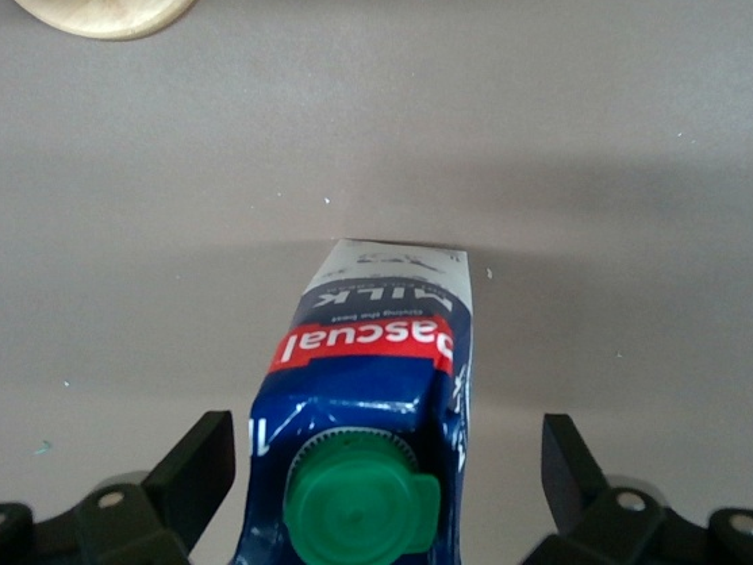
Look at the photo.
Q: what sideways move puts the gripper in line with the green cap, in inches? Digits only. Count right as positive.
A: -0.1
